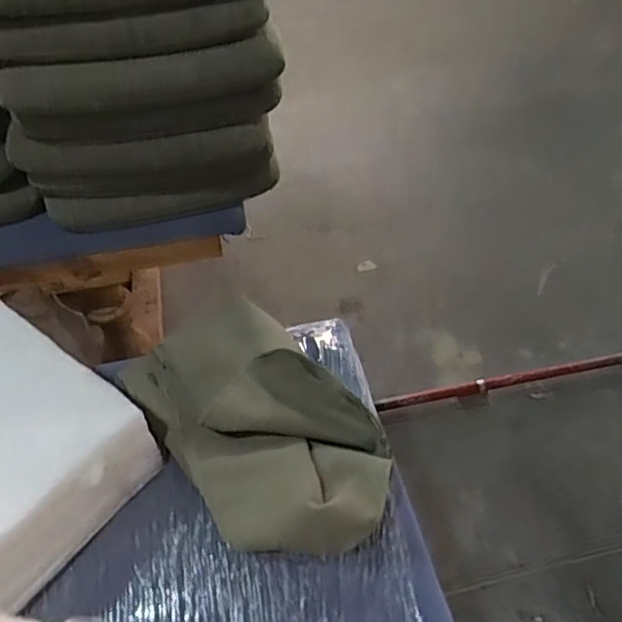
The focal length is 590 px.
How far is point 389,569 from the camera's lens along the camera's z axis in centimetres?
79.7

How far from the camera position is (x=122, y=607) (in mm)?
774

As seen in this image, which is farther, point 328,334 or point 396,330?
point 396,330

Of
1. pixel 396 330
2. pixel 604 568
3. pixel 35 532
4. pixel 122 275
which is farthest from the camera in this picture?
pixel 396 330

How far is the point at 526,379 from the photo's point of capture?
5.354ft

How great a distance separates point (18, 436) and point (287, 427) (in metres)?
0.376

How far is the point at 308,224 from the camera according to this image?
2222 mm

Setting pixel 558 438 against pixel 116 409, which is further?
pixel 558 438

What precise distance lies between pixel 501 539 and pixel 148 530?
3.028 ft

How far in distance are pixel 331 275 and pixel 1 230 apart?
125.1cm

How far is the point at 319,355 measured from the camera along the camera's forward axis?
1.057 meters

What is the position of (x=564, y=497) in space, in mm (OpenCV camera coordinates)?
(661, 485, 1526)

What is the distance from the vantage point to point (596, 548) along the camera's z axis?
144.7cm

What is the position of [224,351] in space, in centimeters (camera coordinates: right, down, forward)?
(-14.8, 7.0, 101.0)

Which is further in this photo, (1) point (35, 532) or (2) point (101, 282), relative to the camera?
(2) point (101, 282)

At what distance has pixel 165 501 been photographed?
869 millimetres

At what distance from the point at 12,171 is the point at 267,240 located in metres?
1.284

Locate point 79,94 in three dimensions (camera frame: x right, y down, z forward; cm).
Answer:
(-35.5, -33.3, 90.0)

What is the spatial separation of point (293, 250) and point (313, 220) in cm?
14.0

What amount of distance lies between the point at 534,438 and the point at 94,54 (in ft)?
4.643

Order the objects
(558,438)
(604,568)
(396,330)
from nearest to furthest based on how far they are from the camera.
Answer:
1. (604,568)
2. (558,438)
3. (396,330)

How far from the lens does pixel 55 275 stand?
46.03 inches

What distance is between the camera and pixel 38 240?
3.649 ft
